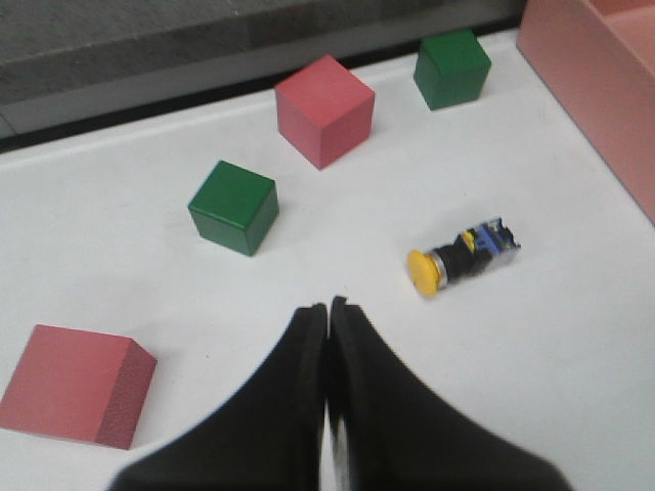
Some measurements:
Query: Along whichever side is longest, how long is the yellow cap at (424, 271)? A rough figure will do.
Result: 3 cm
